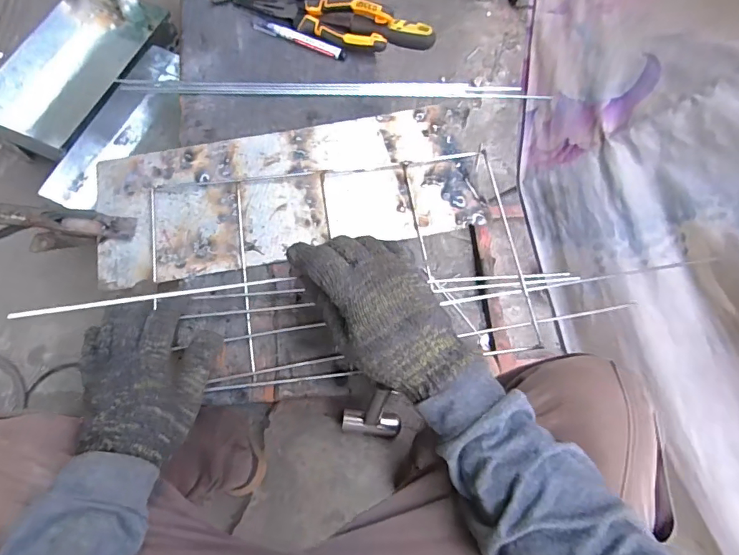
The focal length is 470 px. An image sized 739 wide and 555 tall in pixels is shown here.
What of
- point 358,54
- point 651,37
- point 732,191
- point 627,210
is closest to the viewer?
point 358,54

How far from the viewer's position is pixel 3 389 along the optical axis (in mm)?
800

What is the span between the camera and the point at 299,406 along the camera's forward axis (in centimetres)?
85.1

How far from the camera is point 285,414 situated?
0.834 metres

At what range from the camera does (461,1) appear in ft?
3.840

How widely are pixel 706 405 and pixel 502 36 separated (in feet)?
2.964

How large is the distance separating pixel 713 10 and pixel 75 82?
1.159 metres

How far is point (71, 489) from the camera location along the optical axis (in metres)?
0.336

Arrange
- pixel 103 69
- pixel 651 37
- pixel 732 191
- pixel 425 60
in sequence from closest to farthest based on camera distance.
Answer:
pixel 732 191, pixel 651 37, pixel 103 69, pixel 425 60

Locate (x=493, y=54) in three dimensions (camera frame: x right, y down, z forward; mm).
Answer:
(291, -536, 1127)

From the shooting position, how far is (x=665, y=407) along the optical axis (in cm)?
66.7

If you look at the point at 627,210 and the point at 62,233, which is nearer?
the point at 62,233

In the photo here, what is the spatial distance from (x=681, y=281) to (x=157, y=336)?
668 mm

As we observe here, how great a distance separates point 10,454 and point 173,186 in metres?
0.293

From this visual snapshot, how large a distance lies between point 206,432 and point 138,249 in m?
0.284

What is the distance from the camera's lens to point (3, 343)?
82.1 cm

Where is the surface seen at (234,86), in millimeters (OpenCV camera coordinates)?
(-169, -236, 551)

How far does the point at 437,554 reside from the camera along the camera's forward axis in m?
0.376

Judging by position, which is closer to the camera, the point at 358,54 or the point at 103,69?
the point at 358,54

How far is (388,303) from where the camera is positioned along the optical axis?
0.353m

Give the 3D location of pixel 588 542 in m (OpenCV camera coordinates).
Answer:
(0.129, 0.157, 0.303)

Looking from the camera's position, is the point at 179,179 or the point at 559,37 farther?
the point at 559,37

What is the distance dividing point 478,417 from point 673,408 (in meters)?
0.459
